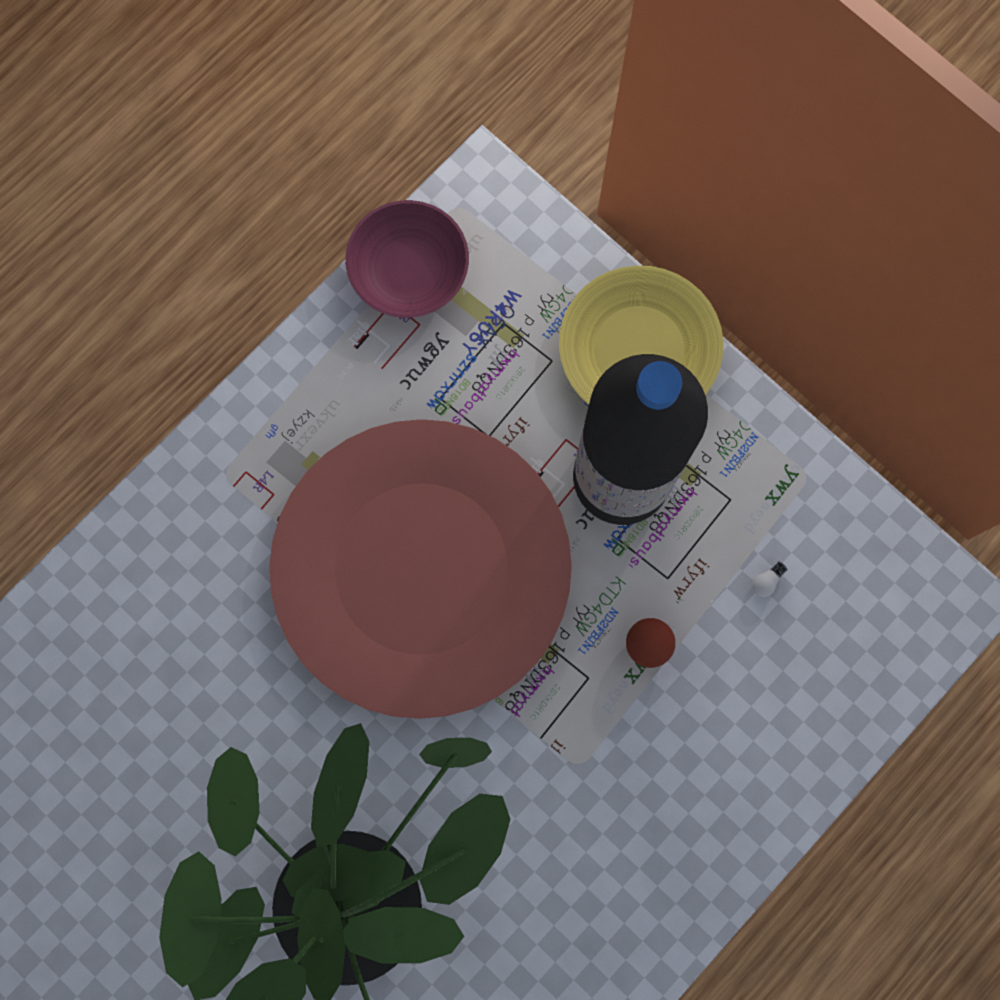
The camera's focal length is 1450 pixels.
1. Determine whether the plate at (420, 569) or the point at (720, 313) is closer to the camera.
plate at (420, 569)
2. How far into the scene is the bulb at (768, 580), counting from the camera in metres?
1.26
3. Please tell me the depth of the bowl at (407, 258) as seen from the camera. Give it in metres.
1.33
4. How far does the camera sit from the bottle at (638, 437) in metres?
1.03
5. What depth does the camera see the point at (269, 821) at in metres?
1.24
